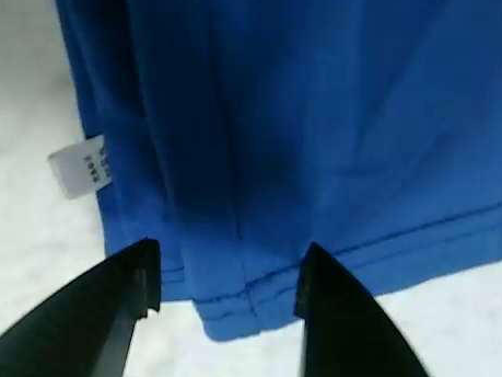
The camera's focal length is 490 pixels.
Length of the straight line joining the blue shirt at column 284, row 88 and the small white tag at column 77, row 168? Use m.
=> 0.063m.
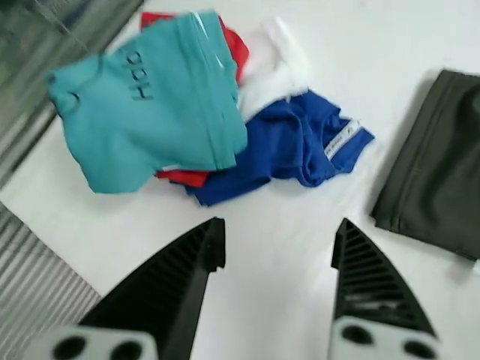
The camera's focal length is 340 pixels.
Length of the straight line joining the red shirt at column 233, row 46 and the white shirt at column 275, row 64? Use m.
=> 0.048m.
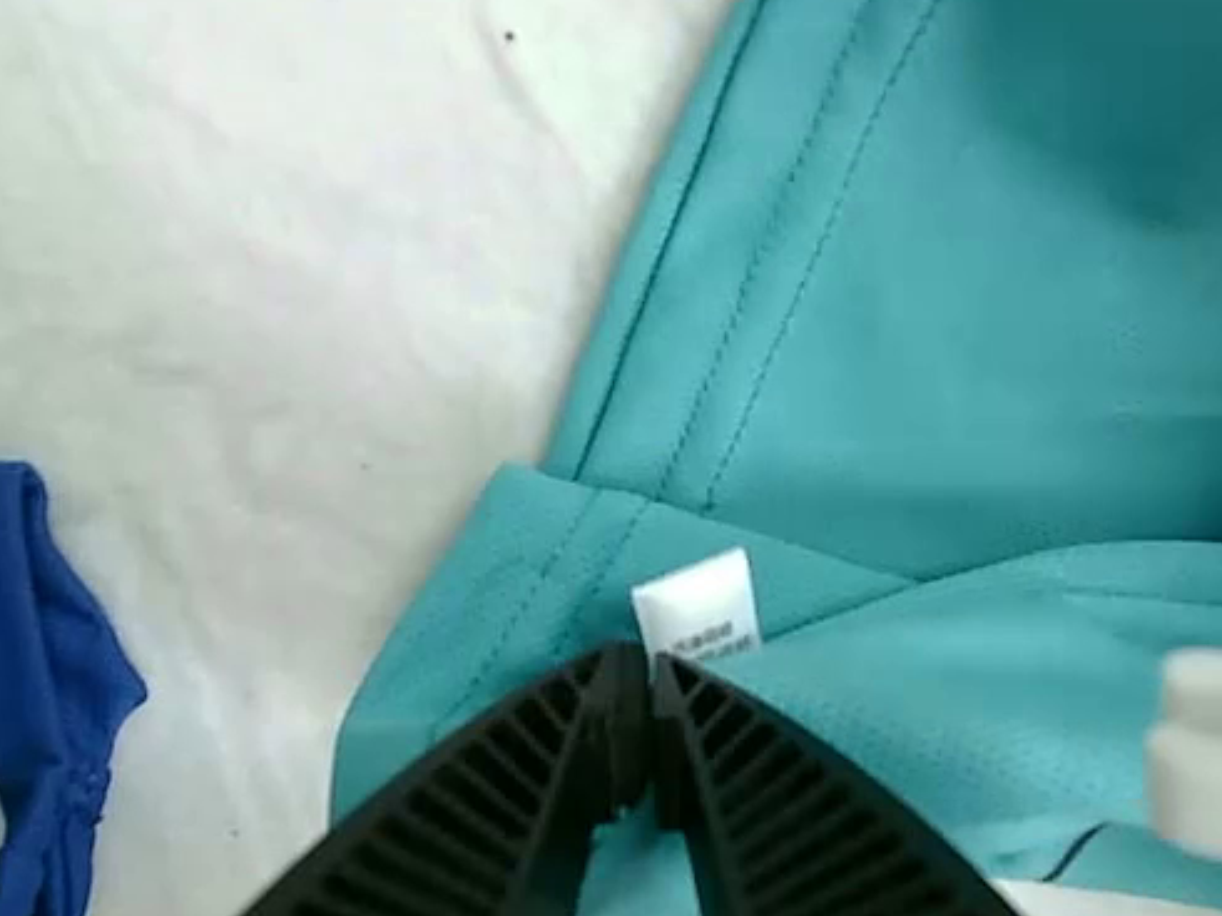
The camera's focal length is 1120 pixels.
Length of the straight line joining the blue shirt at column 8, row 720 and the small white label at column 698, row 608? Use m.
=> 0.103m.
